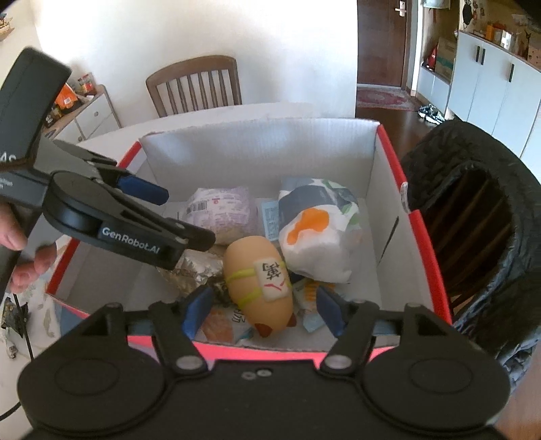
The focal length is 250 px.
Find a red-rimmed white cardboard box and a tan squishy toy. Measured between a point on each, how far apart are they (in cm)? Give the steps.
Red-rimmed white cardboard box: pixel (397, 271), depth ≈ 17.9 cm
Tan squishy toy: pixel (256, 275), depth ≈ 17.2 cm
Gap across the image ≈ 11.1 cm
Depth gap = 17.9 − 17.2 = 0.7 cm
Distance = √(gap across the image² + depth gap²) = √(11.1² + 0.7²) = 11.1 cm
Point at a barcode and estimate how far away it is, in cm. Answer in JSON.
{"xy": [198, 206], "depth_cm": 25.3}
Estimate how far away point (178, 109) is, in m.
1.118
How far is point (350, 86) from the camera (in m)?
1.043
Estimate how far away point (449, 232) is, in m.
0.487
